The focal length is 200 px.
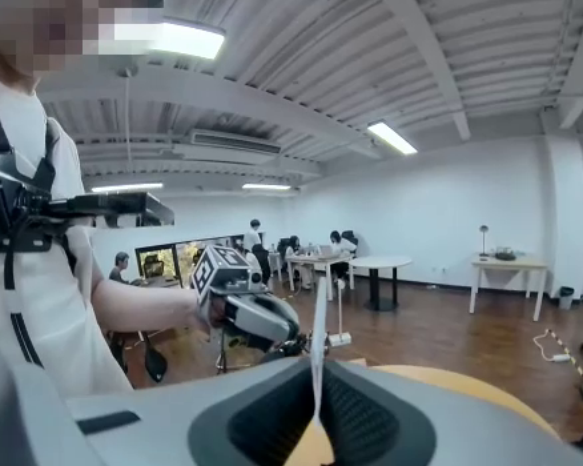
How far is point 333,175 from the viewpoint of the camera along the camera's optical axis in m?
4.877

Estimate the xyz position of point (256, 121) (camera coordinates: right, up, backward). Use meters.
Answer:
(-0.556, 1.683, -2.888)

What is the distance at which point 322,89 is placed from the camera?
219.1 cm

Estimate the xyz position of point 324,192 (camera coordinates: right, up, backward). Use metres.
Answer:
(0.838, 1.074, -5.180)

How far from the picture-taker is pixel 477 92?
5.527 ft

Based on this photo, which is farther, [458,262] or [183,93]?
[458,262]

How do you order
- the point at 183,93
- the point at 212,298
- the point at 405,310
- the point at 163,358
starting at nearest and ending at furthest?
the point at 212,298 < the point at 163,358 < the point at 183,93 < the point at 405,310

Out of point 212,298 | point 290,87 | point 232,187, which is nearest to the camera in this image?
point 212,298

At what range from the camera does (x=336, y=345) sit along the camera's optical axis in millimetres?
2071

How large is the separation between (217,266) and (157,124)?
3222 millimetres

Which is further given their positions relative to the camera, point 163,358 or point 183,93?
point 183,93

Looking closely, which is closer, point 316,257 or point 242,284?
point 242,284

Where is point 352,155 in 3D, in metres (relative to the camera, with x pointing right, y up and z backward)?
(1.362, 1.829, -4.395)

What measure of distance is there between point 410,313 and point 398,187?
8.058 feet

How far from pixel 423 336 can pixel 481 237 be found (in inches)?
83.39

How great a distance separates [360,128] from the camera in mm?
3196

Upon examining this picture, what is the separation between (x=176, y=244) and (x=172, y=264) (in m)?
0.531

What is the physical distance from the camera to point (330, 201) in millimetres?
5042

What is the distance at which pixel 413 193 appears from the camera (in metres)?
3.419

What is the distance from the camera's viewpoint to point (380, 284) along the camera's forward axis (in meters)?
3.996

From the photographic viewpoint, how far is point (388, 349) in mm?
1806

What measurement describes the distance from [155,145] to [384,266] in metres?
3.548

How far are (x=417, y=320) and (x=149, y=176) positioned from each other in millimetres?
5992
